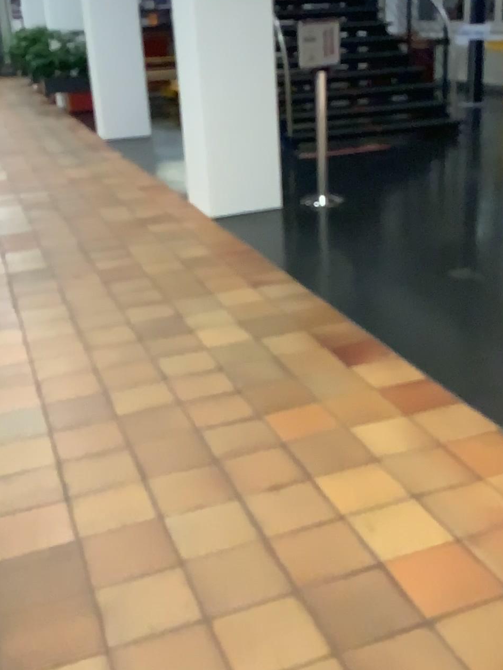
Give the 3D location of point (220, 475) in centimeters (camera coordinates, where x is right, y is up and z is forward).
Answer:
(-10, -47, 284)

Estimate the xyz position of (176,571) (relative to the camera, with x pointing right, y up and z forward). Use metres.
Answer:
(-0.21, -0.66, 2.38)

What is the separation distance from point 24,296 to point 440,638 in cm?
327

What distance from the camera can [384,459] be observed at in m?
2.86

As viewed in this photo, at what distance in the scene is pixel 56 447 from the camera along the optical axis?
10.2 ft

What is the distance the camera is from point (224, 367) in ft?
12.0

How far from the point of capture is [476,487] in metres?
2.65

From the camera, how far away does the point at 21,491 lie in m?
2.83

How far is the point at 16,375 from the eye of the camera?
3733 millimetres

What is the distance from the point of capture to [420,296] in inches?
171

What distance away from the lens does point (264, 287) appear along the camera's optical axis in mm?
4599

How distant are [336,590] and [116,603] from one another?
58 cm

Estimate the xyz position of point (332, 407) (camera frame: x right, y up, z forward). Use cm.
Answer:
(32, -28, 325)

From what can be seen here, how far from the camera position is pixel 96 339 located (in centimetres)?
404

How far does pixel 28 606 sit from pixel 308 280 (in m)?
2.80
